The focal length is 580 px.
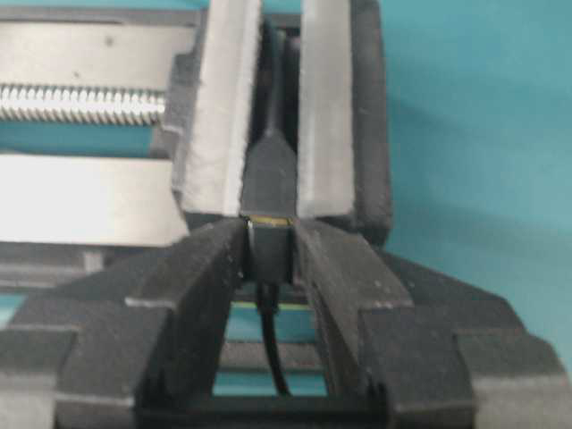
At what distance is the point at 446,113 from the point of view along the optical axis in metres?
0.276

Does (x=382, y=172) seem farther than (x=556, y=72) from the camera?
No

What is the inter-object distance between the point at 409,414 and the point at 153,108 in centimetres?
17.2

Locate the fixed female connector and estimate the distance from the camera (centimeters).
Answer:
(270, 174), 18.1 centimeters

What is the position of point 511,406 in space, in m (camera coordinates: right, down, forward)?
(0.028, 0.022, 0.070)

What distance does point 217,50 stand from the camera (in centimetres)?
21.0

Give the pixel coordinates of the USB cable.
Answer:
(270,255)

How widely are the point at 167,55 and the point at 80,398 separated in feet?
0.680

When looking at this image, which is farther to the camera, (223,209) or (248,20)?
(248,20)

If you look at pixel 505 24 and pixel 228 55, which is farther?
pixel 505 24

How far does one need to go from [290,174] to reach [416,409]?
0.390ft

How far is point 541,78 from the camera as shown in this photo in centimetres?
29.0

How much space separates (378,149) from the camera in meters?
0.196

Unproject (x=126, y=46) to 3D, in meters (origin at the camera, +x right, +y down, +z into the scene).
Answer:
(-0.068, -0.077, 0.255)

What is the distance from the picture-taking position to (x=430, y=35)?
1.023ft

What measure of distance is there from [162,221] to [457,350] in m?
0.141

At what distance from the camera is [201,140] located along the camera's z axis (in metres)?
0.186

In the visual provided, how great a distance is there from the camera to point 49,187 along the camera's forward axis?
210 mm

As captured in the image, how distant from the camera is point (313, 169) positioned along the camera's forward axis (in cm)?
18.2
